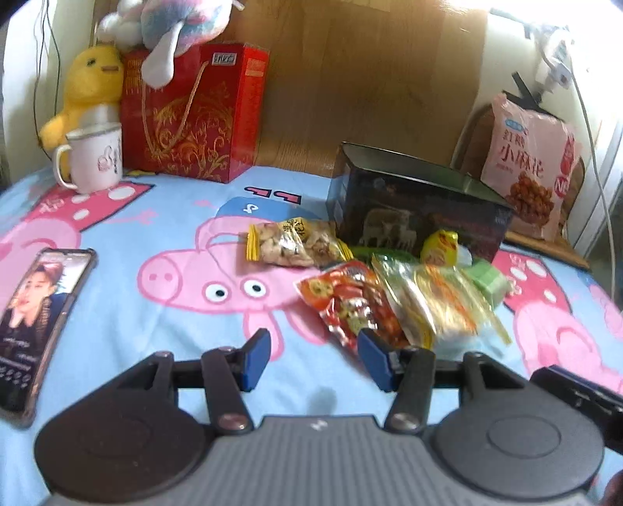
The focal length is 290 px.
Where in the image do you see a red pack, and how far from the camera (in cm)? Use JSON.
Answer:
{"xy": [351, 304], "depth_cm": 20.1}

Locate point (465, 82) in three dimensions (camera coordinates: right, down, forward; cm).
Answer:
(24.9, -31.4, 37.1)

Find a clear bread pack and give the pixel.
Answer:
(436, 304)

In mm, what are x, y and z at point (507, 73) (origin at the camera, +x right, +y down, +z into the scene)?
(358, -367, 366)

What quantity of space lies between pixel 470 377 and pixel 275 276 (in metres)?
0.18

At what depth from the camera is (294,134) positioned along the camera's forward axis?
1.512ft

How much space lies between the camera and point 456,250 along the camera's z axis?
0.811 ft

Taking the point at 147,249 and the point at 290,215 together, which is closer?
the point at 147,249

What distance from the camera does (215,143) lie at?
0.35 m

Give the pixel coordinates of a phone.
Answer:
[35, 323]

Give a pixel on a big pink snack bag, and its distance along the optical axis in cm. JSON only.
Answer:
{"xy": [530, 164], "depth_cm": 38.2}

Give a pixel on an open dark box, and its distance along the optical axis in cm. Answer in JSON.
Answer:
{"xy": [421, 210], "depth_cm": 26.6}

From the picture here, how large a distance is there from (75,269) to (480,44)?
2.078 feet

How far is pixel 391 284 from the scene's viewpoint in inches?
8.00

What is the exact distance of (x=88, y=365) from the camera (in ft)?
0.43

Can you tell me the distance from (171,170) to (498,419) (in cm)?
45.6

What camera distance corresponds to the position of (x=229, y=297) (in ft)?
0.68

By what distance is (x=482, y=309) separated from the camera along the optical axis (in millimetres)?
206

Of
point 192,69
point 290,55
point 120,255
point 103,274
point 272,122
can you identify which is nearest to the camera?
point 103,274

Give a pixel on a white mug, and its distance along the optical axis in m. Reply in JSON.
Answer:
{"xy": [95, 160], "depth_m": 0.278}

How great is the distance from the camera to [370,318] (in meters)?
0.19

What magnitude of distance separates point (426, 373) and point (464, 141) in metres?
0.53

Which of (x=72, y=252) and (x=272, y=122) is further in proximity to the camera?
(x=272, y=122)
